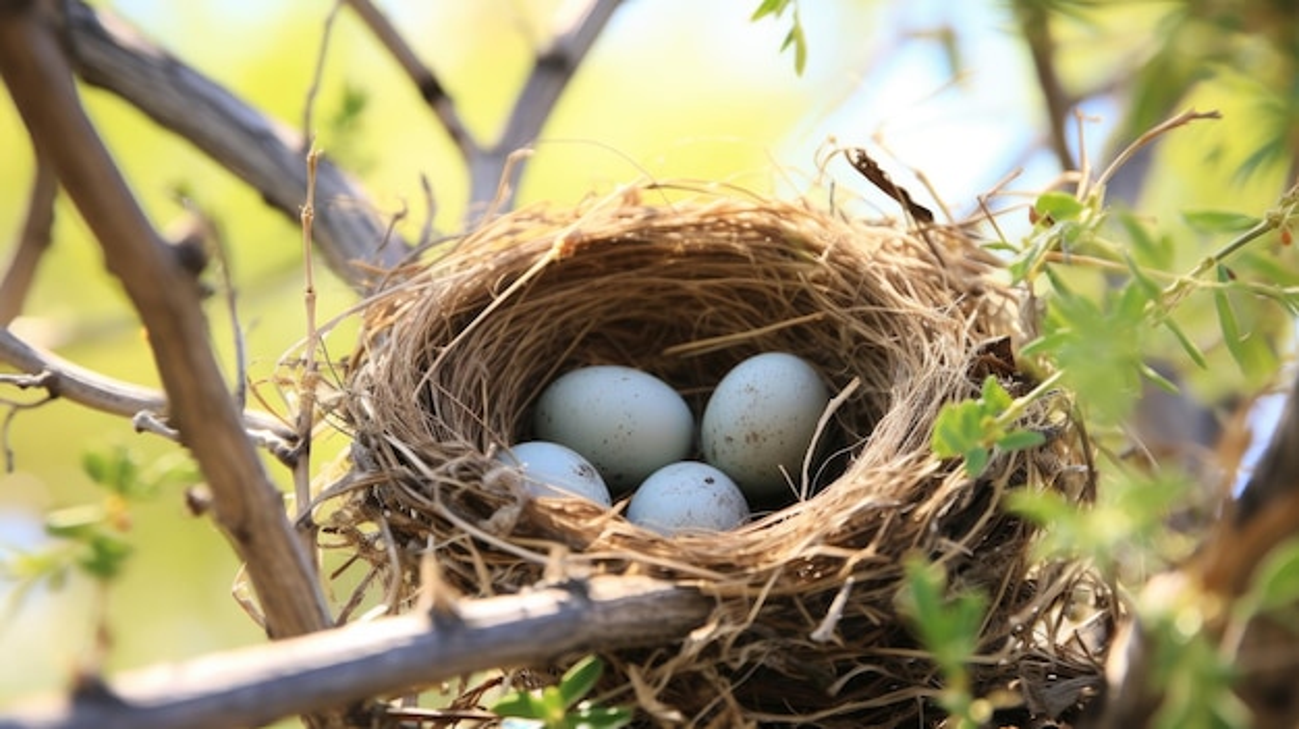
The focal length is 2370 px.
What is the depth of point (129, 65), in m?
0.478
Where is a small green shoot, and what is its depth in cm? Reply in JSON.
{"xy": [982, 428], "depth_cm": 34.3}
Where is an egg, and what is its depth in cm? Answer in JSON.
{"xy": [617, 422], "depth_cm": 44.9}
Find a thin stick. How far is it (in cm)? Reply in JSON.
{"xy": [310, 379], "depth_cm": 39.3}
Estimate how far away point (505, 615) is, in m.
0.316
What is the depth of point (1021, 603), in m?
0.378
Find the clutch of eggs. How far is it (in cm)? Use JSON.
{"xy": [665, 437], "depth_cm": 45.3}
